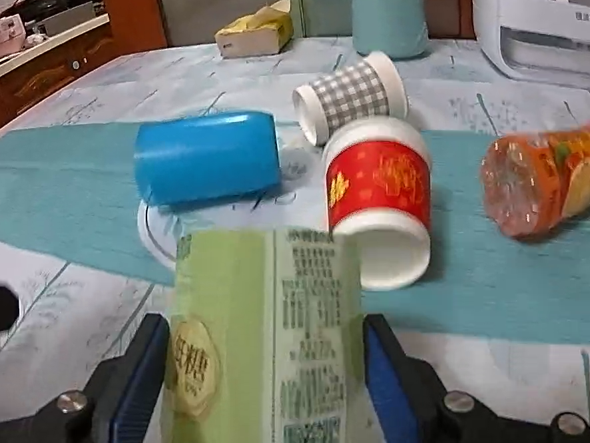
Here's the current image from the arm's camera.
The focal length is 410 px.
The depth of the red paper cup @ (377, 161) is 20.9 centimeters.
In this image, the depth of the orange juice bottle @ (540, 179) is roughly 19.0 centimeters.
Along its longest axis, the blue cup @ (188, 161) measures 10.0 centimeters.
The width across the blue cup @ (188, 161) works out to 6.1 centimeters.
